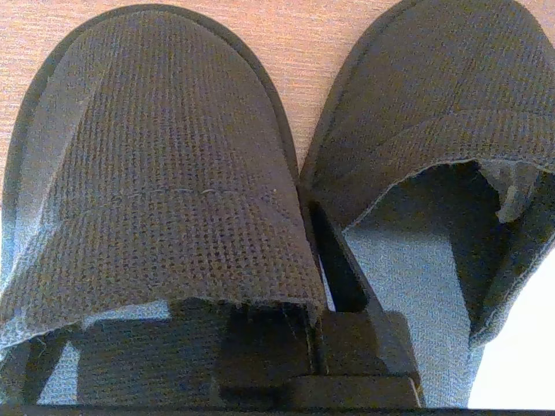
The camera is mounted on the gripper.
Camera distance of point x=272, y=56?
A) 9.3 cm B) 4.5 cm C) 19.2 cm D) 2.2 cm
C) 19.2 cm
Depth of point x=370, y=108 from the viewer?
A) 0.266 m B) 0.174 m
B) 0.174 m
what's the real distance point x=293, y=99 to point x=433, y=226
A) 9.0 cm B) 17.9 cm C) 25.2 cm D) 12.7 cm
A) 9.0 cm
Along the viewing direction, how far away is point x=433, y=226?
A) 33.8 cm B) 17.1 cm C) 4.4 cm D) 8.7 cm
B) 17.1 cm
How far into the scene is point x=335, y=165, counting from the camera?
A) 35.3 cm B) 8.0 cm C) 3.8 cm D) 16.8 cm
D) 16.8 cm
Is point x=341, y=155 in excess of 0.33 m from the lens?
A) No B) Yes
A) No
